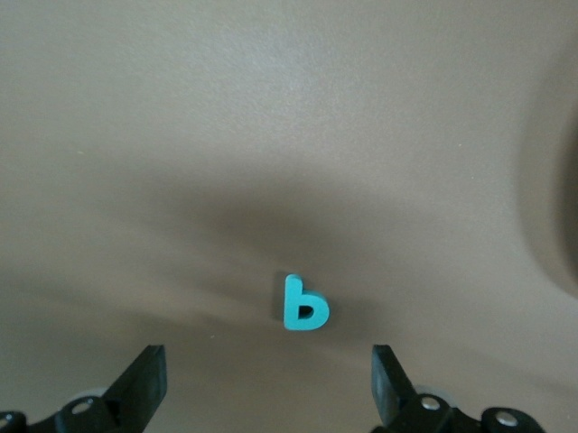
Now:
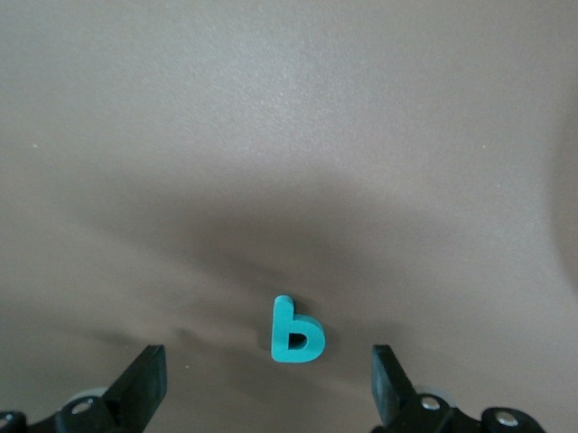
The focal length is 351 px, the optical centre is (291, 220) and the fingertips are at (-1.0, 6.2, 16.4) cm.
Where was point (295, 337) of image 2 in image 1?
[304, 309]
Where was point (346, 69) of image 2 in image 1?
[343, 82]
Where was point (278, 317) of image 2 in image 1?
[289, 292]
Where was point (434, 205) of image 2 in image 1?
[419, 195]
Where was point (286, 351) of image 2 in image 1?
[297, 320]
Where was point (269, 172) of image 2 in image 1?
[278, 170]
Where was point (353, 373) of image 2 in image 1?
[354, 339]
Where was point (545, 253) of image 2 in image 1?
[512, 233]
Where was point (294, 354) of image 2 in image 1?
[304, 322]
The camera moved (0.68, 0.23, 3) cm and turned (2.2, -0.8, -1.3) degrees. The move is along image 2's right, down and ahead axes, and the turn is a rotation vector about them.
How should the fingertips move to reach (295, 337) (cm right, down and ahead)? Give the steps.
Match in image 1: (304, 309)
Lens distortion: small
Corrected for the turn = (304, 309) rotated by (-2.2, 0.8, 1.3) degrees = (307, 324)
Shift in y = 324 - 337 = -13 px
Pixels from centre = 324 - 220 = 104 px
Depth = (focal length * move down - pixels from centre * move ahead) / shift = (351 * 0.23 - 104 * 3) / (-13) = (80.73 - 312) / (-13) = -231.27 / (-13) = 17.8 cm
Right of the camera = (x - centre x) * depth / focal length = (295 - 291) * 17.8 / 351 = 0.2 cm
Down from the camera = (y - centre y) * depth / focal length = (337 - 220) * 17.8 / 351 = 5.9 cm
Offset = (right, down, depth) - fingertips = (0.2, 5.9, 17.8) - (-1.0, 6.2, 16.4) = (1.2, -0.3, 1.4) cm
If I closed now, would that point be between the fingertips? maybe
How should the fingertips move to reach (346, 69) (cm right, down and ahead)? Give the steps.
Match in image 1: (343, 82)
Lens distortion: small
Corrected for the turn = (343, 82) rotated by (-2.2, 0.8, 1.3) degrees = (350, 98)
Shift in y = 98 - 69 = 29 px
Pixels from centre = 98 - 220 = -122 px
Depth = (focal length * move down - pixels from centre * move ahead) / shift = (351 * 0.23 - (-122) * 3) / 29 = (80.73 - (-366)) / 29 = 446.73 / 29 = 15.4 cm
Right of the camera = (x - centre x) * depth / focal length = (346 - 291) * 15.4 / 351 = 2.4 cm
Down from the camera = (y - centre y) * depth / focal length = (69 - 220) * 15.4 / 351 = -6.6 cm
Offset = (right, down, depth) - fingertips = (2.4, -6.6, 15.4) - (-1.0, 6.2, 16.4) = (3.4, -12.8, -1.0) cm
If I closed now, would that point be between the fingertips? no
